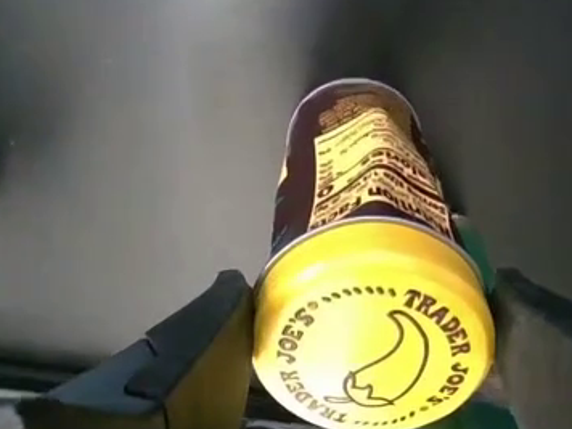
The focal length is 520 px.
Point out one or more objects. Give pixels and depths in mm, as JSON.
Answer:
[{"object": "round yellow-lidded spice jar", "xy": [375, 339], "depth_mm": 90}]

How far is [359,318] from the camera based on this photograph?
88 mm

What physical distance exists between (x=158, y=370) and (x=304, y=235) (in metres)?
0.039

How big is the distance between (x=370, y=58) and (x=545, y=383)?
0.128 m

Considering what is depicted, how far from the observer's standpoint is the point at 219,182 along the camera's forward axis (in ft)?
0.683

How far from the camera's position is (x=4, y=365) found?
0.887 ft

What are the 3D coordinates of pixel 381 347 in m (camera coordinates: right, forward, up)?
(0.017, 0.091, -0.023)

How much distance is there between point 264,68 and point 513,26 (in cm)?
8.6

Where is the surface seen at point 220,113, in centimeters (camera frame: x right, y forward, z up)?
(-2.4, 19.3, 3.7)

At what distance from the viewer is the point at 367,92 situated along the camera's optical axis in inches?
6.66

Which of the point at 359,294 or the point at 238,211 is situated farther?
the point at 238,211

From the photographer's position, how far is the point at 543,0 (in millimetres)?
163

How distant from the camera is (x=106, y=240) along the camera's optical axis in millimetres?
228

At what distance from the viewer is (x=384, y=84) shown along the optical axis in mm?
182

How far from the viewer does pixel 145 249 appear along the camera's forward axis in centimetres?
22.9

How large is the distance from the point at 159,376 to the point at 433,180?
0.258 feet

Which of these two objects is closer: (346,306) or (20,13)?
(346,306)

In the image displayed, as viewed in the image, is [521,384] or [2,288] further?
[2,288]
